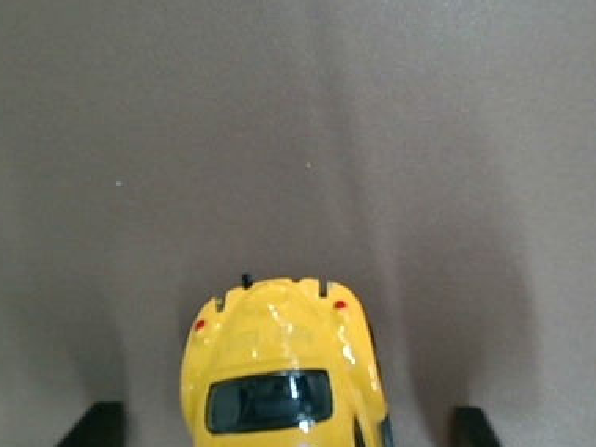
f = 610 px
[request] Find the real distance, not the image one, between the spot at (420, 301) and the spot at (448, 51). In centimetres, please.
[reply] 6.1cm
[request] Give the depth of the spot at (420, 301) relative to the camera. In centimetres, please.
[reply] 14.8cm
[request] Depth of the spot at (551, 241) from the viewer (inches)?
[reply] 5.7in
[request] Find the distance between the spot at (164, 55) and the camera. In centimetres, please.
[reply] 15.0cm
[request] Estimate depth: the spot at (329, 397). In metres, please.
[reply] 0.123m
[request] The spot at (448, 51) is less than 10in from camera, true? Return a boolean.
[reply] True
